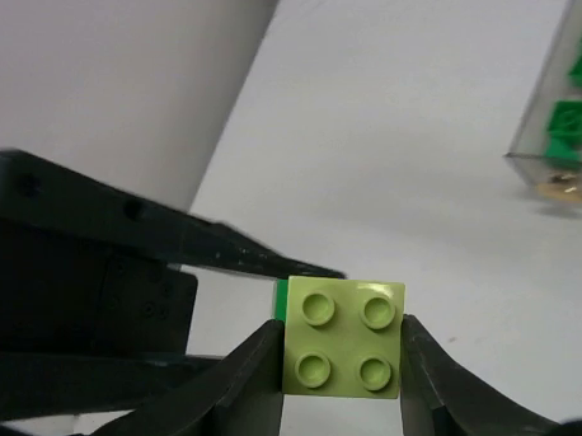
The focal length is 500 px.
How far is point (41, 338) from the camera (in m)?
0.172
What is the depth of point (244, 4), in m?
0.900
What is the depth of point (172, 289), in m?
0.223
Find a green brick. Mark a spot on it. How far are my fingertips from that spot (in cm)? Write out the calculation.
Where the fingertips would meet: pixel (343, 328), depth ~ 14.9 cm
Green brick: pixel (342, 323), depth ~ 13.4 cm
Forward = object depth - fingertip depth = 13.4 - 14.9 = -1.5 cm
Right of the fingertips ~ 0.0 cm
Down from the fingertips ~ -0.3 cm
Distance = sqrt(forward**2 + right**2 + down**2) = sqrt((-1.5)**2 + 0.0**2 + (-0.3)**2) = 1.5 cm
